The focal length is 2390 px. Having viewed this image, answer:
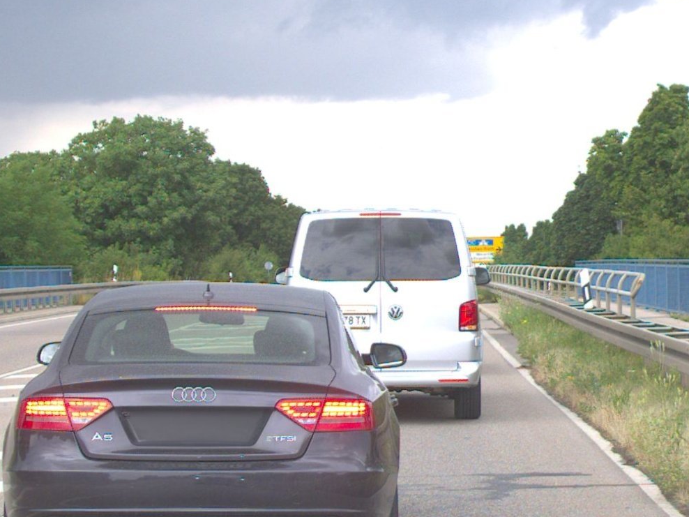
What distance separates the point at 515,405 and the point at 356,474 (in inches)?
566

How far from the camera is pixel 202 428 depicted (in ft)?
34.1

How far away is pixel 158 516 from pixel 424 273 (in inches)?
453

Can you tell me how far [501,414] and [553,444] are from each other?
317 centimetres

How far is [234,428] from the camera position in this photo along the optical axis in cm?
1037

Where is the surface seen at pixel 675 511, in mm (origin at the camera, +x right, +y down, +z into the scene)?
(2016, 1529, 14475)

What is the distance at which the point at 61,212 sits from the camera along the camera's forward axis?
77.6m

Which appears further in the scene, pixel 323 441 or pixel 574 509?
pixel 574 509

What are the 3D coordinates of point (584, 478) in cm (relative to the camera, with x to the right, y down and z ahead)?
(167, 152, 1654)

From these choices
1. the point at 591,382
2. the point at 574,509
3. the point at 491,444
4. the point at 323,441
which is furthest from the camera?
the point at 591,382

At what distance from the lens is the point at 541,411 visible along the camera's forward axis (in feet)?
76.7

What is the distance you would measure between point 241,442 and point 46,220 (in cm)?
7003

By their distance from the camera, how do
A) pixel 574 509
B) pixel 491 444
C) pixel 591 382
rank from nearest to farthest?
pixel 574 509 → pixel 491 444 → pixel 591 382

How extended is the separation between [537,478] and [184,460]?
263 inches

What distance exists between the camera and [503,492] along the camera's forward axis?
15.6 meters

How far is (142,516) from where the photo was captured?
10174 mm

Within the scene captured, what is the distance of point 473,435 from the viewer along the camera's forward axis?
20252 mm

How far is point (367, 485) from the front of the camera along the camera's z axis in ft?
33.7

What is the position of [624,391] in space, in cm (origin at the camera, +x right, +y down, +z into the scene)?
(269, 126, 2289)

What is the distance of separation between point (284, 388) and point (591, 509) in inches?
188

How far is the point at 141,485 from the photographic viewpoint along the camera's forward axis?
10.2 meters

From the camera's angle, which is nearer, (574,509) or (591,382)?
(574,509)
